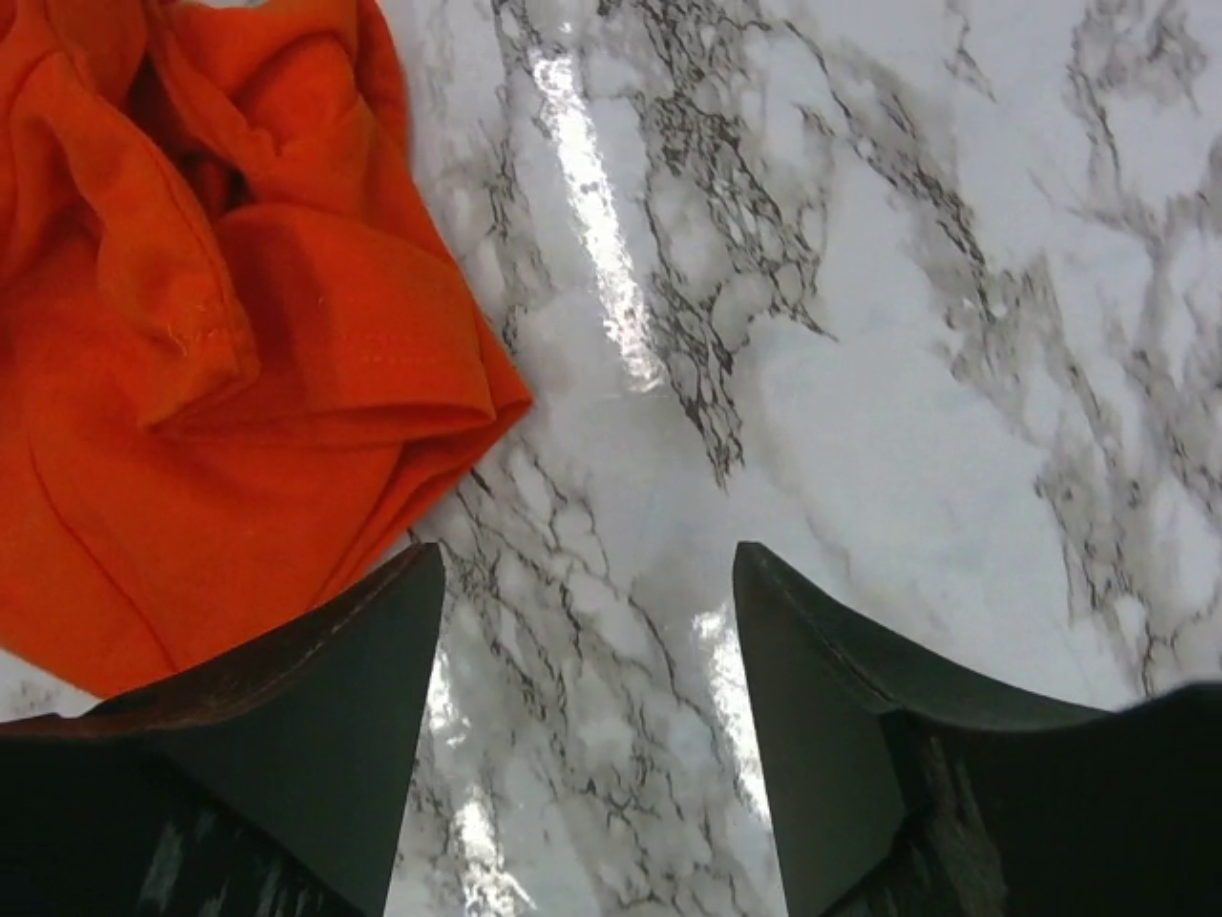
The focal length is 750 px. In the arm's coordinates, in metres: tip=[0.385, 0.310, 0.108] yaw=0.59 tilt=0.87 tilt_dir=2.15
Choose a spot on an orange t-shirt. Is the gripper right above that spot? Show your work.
Orange t-shirt: at (252, 362)
Going straight down, the gripper lands at: (594, 525)
Offset right in the picture ≈ -0.077 m
Offset up in the picture ≈ 0.045 m
Picture right, in the arm's axes = (cos(yaw), sin(yaw)) = (cos(0.59), sin(0.59)) = (0.831, 0.556)
Picture up, in the arm's axes = (-sin(yaw), cos(yaw)) = (-0.556, 0.831)
Move = offset right · picture right + offset up · picture up = -0.077 · (0.831, 0.556) + 0.045 · (-0.556, 0.831) = (-0.089, -0.005) m
New position = tip + move = (0.385, 0.310) + (-0.089, -0.005) = (0.296, 0.305) m
Length of the move = √((-0.089)² + (-0.005)²) = 0.089 m
Lined up (within 0.02 m)? 0.089 ≥ 0.02, so no
